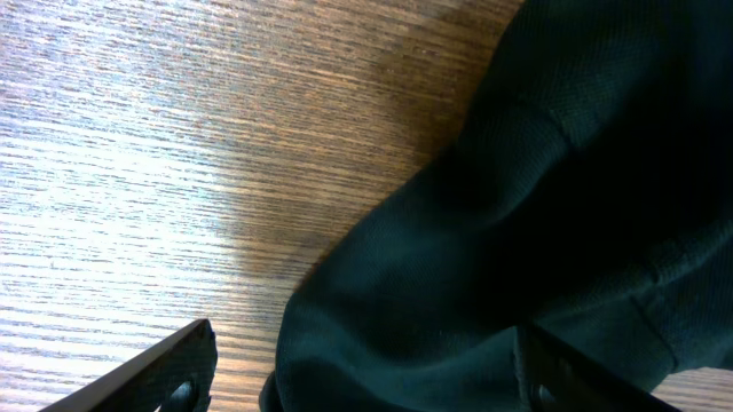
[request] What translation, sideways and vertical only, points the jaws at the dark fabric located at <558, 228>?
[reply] 5.2 cm right, 2.3 cm up
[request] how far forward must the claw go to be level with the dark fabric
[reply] 1.6 cm
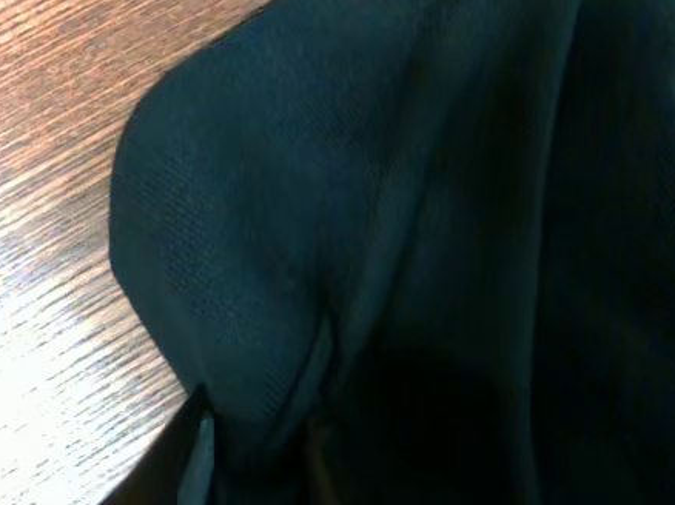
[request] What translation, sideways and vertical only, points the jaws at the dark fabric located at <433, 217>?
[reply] 4.0 cm right, 2.3 cm up
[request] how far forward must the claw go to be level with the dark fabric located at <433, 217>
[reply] 3.5 cm
